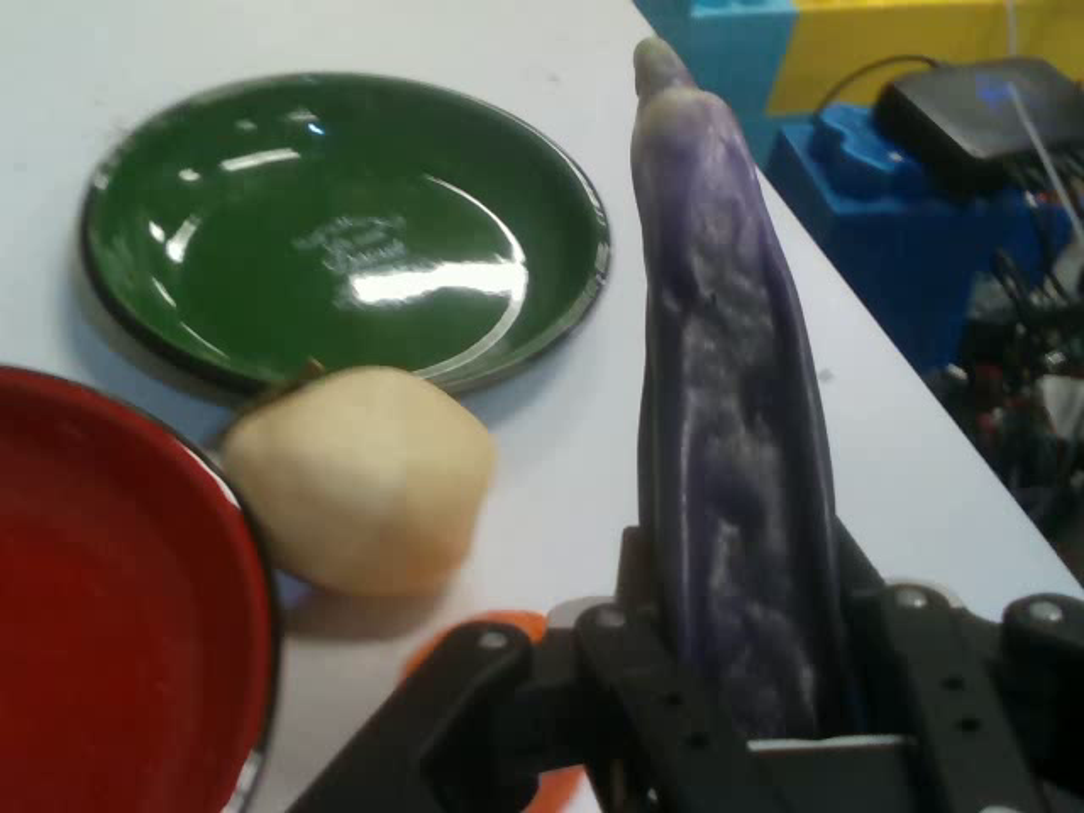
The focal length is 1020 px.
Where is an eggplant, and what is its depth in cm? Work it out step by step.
Position in the image: (732, 425)
Edge pixels: (644, 391), (816, 384)
Span in pixels = sqrt((816 - 644)^2 + (391 - 384)^2) = 172 px
Real span ≈ 2.8 cm
Depth = focal length * real span / span in pixels = 1020 * 2.8 / 172 = 16.6 cm
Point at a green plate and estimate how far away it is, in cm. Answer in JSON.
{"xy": [341, 229], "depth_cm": 48.2}
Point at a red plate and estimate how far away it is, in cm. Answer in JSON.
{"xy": [119, 629], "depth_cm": 33.1}
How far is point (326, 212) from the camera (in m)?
0.488
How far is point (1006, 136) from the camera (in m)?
0.985
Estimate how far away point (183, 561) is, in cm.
33.9
